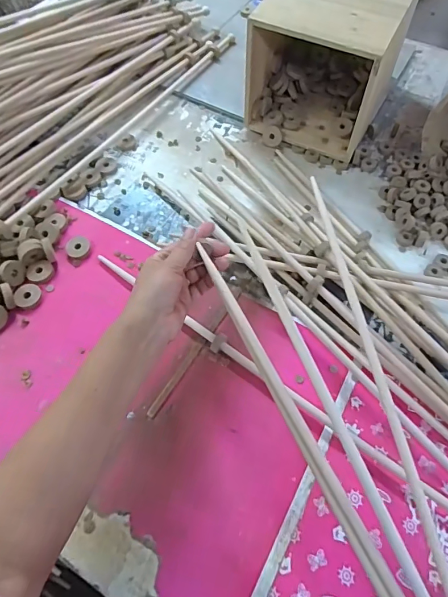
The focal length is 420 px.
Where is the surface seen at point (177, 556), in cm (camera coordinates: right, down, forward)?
(-4.5, 25.5, 45.7)

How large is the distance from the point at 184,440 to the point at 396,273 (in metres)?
0.355

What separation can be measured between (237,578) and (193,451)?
12.4cm

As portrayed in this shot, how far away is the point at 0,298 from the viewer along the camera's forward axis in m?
0.570

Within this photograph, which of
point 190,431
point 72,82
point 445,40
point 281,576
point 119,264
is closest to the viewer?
point 281,576

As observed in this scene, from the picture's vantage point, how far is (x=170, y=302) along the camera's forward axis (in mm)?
442

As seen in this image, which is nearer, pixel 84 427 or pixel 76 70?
pixel 84 427

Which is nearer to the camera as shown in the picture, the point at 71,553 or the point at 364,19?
the point at 71,553

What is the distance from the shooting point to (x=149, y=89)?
76.2cm

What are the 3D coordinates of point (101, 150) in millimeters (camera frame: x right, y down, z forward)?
(-207, -251, 704)

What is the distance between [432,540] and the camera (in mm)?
372

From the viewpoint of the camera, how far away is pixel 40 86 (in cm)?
68.0

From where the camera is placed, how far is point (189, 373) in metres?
0.545

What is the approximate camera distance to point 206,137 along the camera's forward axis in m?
0.734

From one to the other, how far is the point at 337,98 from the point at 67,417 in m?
0.681

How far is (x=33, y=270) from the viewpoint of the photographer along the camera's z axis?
60.7cm

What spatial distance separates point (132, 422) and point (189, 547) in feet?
0.459

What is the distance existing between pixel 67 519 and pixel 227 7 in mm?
970

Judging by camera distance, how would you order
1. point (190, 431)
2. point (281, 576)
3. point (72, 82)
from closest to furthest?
point (281, 576) → point (190, 431) → point (72, 82)

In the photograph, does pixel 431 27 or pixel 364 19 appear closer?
pixel 364 19

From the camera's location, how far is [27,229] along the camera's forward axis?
61.1 cm

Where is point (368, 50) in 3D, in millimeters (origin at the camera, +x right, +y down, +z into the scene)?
(194, -332, 524)

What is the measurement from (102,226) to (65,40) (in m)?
0.362
